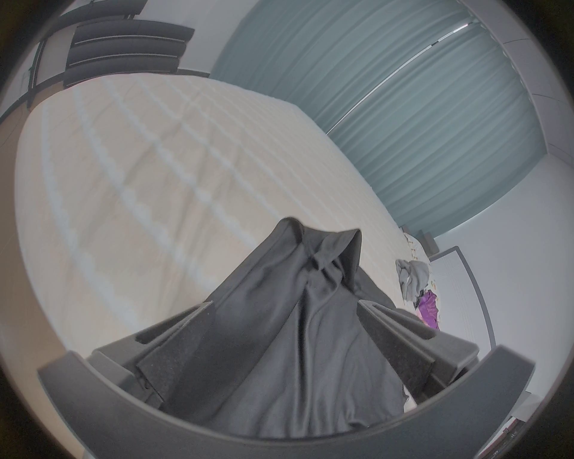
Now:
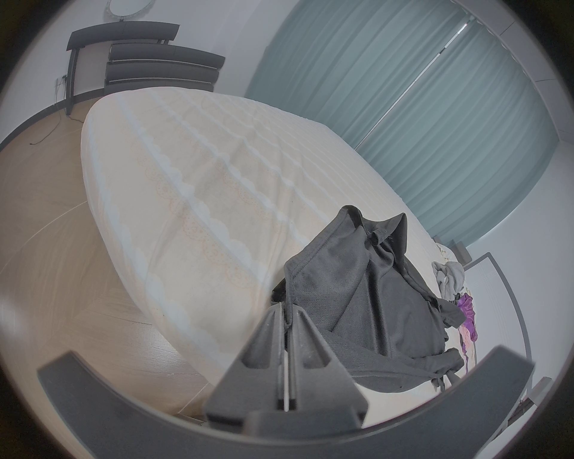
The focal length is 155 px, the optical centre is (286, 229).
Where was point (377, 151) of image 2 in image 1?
[351, 136]
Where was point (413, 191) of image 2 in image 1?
[385, 180]
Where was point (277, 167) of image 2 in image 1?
[194, 175]
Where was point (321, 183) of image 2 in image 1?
[259, 187]
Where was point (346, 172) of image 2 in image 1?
[304, 164]
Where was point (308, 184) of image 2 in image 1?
[237, 192]
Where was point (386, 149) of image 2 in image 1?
[360, 135]
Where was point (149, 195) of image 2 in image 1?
[47, 251]
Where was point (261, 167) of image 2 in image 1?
[168, 179]
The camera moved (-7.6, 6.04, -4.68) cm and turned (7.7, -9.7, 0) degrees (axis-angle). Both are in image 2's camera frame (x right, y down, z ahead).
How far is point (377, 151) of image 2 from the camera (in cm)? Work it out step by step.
Match in image 1: (351, 136)
Lens distortion: too large to triangulate
Depth: about 128.3 cm
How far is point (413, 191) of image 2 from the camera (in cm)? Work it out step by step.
Match in image 1: (385, 180)
Lens distortion: too large to triangulate
Depth: about 126.0 cm
